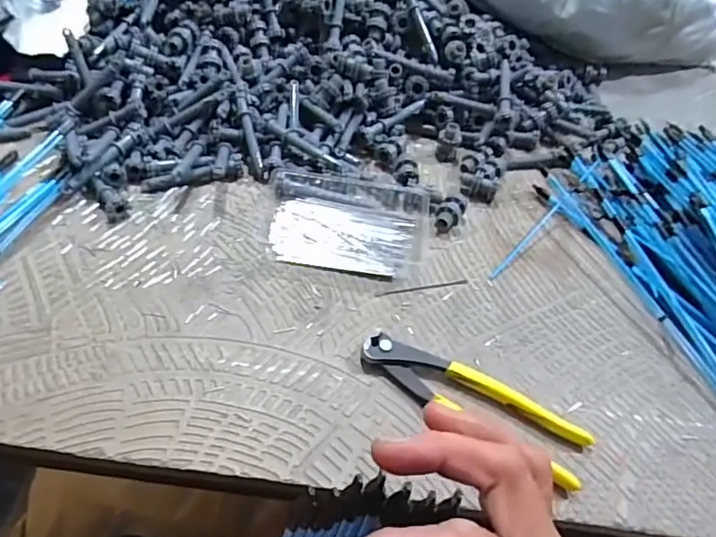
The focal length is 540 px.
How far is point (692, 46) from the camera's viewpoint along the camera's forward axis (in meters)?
0.75

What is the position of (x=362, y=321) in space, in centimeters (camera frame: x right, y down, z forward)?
(0.3, 4.2, 43.2)

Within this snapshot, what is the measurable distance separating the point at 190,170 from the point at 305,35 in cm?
23.2

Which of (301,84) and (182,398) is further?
(301,84)

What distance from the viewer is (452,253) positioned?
1.630 feet

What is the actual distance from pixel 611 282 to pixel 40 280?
1.583 ft

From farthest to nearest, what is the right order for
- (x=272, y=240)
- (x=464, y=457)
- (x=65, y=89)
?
(x=65, y=89), (x=272, y=240), (x=464, y=457)

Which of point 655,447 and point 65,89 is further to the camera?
point 65,89

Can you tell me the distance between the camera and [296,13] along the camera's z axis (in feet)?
1.98

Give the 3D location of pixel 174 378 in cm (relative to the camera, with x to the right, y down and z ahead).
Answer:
(-13.0, 7.8, 37.7)

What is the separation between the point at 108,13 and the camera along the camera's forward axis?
56.7 centimetres

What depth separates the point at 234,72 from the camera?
0.56 metres

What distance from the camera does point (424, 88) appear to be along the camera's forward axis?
0.59 meters

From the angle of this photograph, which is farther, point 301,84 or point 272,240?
point 301,84

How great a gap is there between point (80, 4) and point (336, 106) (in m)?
0.31

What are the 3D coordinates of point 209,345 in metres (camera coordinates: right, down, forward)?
(-0.112, 0.058, 0.398)

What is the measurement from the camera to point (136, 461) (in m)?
0.34

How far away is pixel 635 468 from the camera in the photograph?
14.98 inches

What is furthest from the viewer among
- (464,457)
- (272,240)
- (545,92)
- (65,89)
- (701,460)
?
(545,92)

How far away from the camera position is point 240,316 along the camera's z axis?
16.51 inches

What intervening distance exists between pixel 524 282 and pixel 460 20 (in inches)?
12.69

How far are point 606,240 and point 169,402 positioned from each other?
0.42m

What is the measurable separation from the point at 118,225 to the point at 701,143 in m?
0.57
